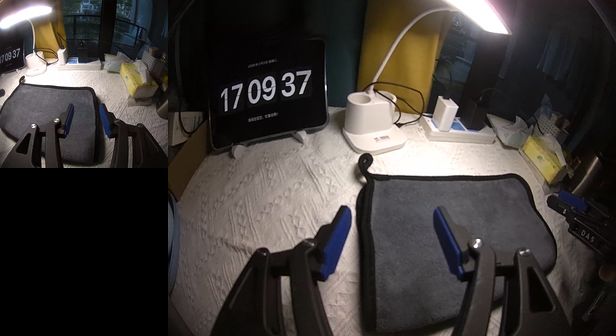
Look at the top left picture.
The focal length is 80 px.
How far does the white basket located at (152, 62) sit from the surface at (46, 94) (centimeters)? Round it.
41

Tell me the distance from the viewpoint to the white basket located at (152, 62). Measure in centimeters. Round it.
22

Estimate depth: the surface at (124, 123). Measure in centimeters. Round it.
7

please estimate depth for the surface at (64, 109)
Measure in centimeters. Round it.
19

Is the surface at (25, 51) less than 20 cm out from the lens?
No

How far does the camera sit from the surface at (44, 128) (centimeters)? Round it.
7

